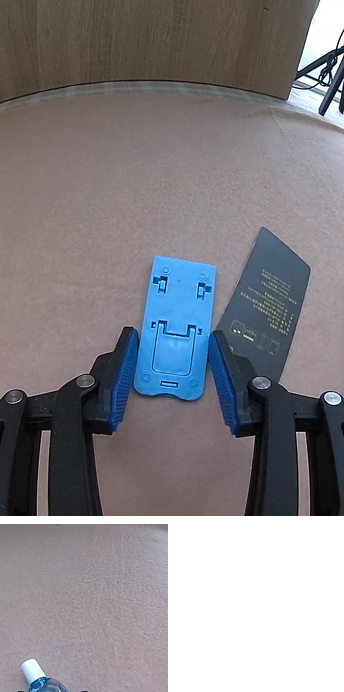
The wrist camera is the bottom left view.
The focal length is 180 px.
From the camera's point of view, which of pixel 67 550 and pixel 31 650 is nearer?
pixel 31 650

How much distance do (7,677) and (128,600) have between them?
0.13 meters

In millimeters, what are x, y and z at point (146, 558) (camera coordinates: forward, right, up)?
(192, 74, 60)

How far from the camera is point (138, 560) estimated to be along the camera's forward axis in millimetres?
190

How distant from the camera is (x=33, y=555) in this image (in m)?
0.20

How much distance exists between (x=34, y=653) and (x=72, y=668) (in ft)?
0.11

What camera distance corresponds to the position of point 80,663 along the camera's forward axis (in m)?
0.13

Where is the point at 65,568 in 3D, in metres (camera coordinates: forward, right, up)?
(0.184, -0.018, 0.042)

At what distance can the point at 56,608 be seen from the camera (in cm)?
15.7

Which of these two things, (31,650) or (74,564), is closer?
(31,650)

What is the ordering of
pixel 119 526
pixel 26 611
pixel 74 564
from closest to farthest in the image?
pixel 26 611 → pixel 74 564 → pixel 119 526

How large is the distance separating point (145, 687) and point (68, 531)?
0.20m

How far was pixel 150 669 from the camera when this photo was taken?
12.8 cm

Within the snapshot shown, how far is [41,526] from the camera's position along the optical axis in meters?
0.23

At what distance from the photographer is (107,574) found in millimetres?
177

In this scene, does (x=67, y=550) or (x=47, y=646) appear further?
(x=67, y=550)

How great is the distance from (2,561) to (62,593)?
97 mm

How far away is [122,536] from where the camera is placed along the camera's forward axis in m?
0.21

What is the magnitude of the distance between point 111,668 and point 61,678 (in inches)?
1.57

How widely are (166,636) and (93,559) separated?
0.355 ft

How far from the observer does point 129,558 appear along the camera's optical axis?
0.629 ft

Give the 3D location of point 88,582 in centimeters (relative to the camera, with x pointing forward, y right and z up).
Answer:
(17.2, 0.5, 2.5)

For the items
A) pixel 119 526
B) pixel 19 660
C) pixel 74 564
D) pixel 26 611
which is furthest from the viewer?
pixel 119 526
